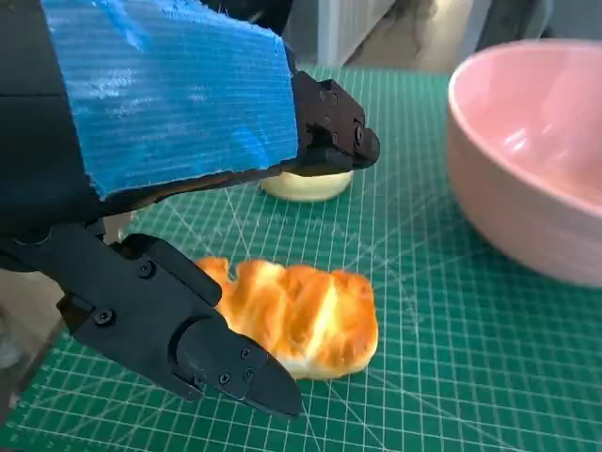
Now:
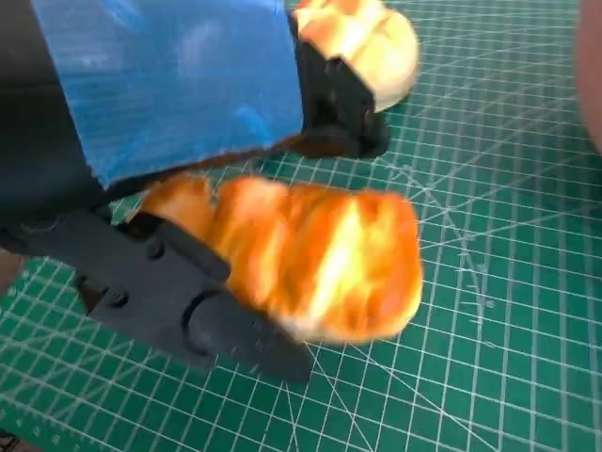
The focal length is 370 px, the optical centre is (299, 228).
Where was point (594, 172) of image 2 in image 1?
[470, 232]
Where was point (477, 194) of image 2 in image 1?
[403, 249]
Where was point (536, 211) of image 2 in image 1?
[440, 258]
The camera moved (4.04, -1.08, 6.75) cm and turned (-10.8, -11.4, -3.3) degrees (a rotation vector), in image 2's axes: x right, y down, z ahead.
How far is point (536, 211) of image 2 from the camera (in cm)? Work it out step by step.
In image 1: (440, 258)
Lens distortion: small
Corrected for the turn = (440, 258) rotated by (10.8, 11.4, 3.3) degrees = (533, 199)
Disparity in y = 199 − 211 = -12 px
Pixels from centre = 199 − 228 = -29 px
Depth = (focal length × move down − pixels from centre × move ahead) / disparity = (370 × (-1.08) − (-29) × 6.75) / (-12) = (-399.6 − (-195.75)) / (-12) = -203.85 / (-12) = 17.0 cm
